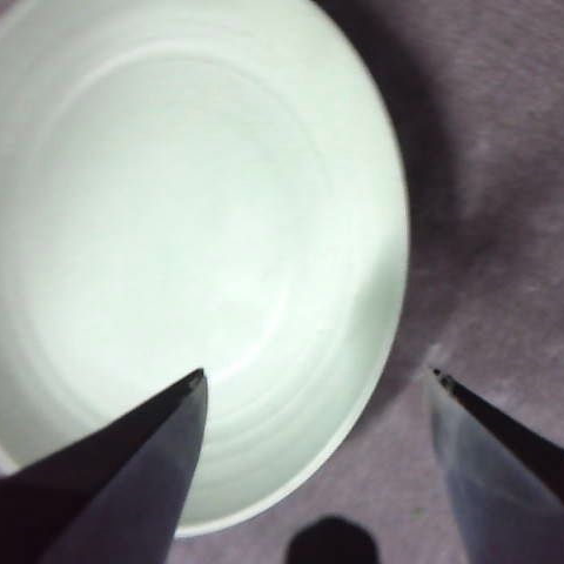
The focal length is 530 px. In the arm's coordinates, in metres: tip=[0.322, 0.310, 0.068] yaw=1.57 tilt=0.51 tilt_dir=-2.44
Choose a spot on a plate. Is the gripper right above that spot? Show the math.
Plate: at (165, 235)
Where the gripper would land: (356, 366)
Offset right in the image ~ -0.083 m
Offset up in the image ~ 0.043 m
Image right, in the arm's axes = (cos(yaw), sin(yaw)) = (cos(1.57), sin(1.57)) = (0.001, 1.000)
Image up, in the arm's axes = (-sin(yaw), cos(yaw)) = (-1.000, 0.001)
Move = offset right * image right + offset up * image up = -0.083 * (0.001, 1.000) + 0.043 * (-1.000, 0.001) = (-0.043, -0.083) m
New position = tip + move = (0.322, 0.310) + (-0.043, -0.083) = (0.279, 0.227) m
Length of the move = sqrt((-0.043)**2 + (-0.083)**2) = 0.093 m
Lined up (within 0.02 m)? 0.093 >= 0.02, so no
